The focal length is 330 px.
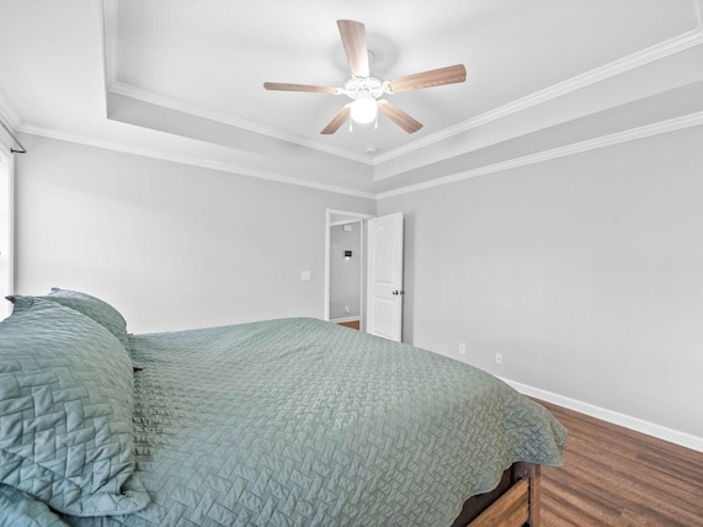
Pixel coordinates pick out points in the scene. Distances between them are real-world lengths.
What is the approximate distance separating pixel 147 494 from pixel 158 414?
1.12 feet

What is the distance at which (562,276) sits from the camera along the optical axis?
3013 mm

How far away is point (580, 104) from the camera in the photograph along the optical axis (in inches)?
92.8

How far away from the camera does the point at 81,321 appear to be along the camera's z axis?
1134 millimetres

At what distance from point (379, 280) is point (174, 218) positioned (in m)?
2.67

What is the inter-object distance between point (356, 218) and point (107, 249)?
3021 mm

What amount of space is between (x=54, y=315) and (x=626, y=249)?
3.58 metres

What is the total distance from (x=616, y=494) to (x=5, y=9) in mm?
3889

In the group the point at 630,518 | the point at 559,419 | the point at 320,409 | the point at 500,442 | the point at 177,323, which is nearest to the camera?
the point at 320,409

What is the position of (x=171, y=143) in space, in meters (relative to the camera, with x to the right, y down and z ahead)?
(-1.62, -1.08, 3.00)

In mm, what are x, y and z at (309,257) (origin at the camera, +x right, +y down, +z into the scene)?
(-538, -73, 4269)

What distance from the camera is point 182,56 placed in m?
2.16

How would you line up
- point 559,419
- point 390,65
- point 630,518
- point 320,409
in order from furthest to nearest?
point 559,419, point 390,65, point 630,518, point 320,409

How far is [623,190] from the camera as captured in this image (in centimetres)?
267

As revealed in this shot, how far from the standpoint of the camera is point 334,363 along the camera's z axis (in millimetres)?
1571

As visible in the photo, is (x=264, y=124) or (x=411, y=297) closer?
(x=264, y=124)

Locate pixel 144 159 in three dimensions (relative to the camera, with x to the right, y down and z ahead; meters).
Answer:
(-1.99, -1.00, 3.21)

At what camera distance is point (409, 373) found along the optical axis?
1.43m

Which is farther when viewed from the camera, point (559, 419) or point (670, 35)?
point (559, 419)

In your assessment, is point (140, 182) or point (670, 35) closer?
point (670, 35)

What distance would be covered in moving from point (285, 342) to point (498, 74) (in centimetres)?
230

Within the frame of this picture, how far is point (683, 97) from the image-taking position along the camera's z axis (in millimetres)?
2094

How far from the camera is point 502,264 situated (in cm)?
346
